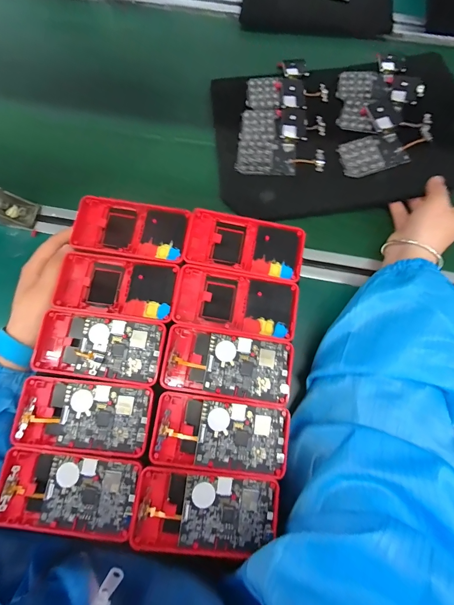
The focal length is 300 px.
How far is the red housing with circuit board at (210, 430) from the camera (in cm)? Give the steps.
Opposite edges: (154, 426), (288, 442)
True span ≈ 12.3 cm
Span in pixels = √((288 − 154)² + (442 − 426)²) = 135 px
Distance from the camera = focal length × true span / span in pixels = 300 × 12.3 / 135 = 27.3 cm
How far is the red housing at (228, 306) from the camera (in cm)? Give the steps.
Opposite edges: (174, 291), (297, 311)
True span ≈ 12.8 cm
Span in pixels = √((297 − 174)² + (311 − 291)²) = 125 px
Distance from the camera = focal length × true span / span in pixels = 300 × 12.8 / 125 = 30.7 cm
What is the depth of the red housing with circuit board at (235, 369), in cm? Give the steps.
Opposite edges: (164, 355), (291, 373)
True span ≈ 12.3 cm
Span in pixels = √((291 − 164)² + (373 − 355)²) = 128 px
Distance from the camera = focal length × true span / span in pixels = 300 × 12.3 / 128 = 28.8 cm
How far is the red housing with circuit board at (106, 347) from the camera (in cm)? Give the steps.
Opposite edges: (37, 338), (161, 356)
True span ≈ 12.2 cm
Span in pixels = √((161 − 37)² + (356 − 338)²) = 125 px
Distance from the camera = focal length × true span / span in pixels = 300 × 12.2 / 125 = 29.3 cm
